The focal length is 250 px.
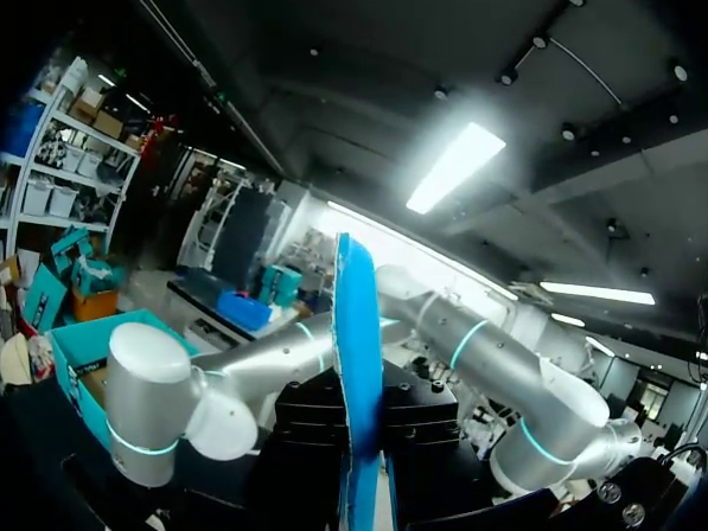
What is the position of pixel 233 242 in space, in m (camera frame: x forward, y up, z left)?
(1.739, 0.180, 0.918)

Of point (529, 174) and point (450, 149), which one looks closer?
point (450, 149)

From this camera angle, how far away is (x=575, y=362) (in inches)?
203.38

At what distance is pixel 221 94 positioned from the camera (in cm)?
263.2

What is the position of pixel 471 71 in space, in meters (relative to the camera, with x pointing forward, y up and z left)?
(1.586, 1.802, -1.029)

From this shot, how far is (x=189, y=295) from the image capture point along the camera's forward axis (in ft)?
4.33

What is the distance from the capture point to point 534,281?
5.03m

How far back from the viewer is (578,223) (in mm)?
2322

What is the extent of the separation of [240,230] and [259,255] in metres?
0.24

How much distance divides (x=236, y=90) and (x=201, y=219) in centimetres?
228.8

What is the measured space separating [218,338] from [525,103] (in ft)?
10.83

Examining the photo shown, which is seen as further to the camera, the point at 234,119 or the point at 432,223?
the point at 432,223

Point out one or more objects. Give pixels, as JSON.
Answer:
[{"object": "insole", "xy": [359, 407]}]

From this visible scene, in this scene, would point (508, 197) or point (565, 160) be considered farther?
point (508, 197)

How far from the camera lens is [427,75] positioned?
1.92 metres

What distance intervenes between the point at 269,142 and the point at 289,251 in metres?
2.98

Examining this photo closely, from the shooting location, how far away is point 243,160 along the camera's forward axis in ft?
16.09

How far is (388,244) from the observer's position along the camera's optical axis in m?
6.42
